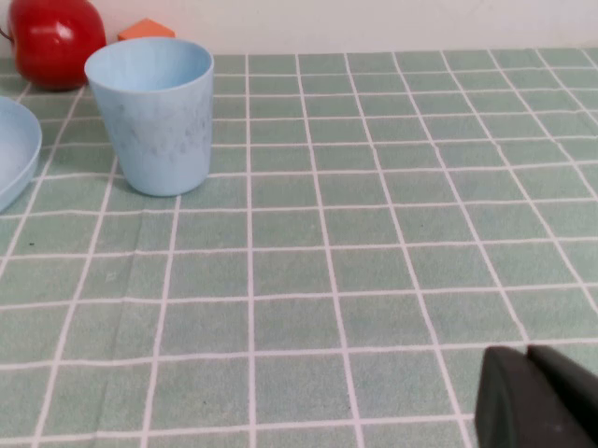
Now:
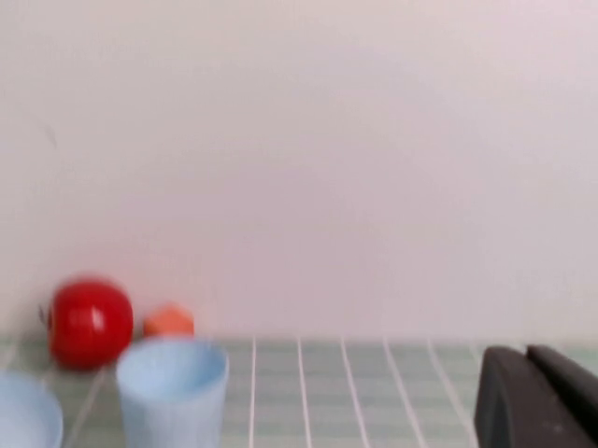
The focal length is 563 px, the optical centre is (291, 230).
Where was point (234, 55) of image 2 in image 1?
out of view
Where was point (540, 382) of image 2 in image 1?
on the gripper
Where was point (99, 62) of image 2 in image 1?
out of view
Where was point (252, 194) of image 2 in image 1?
out of view
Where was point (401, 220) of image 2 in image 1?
out of view
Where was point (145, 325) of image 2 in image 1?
[119, 37]
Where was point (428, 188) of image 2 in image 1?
out of view
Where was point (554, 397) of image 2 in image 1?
on the gripper
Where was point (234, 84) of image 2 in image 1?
out of view
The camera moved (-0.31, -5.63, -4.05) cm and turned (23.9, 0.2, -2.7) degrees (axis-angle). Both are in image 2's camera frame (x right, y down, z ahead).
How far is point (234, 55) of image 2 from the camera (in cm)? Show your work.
In image 1: out of view, so can't triangulate
Estimated depth ≈ 52.2 cm
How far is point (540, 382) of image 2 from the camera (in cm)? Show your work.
In image 1: it moves with the camera, so can't triangulate
Estimated depth ≈ 9.5 cm
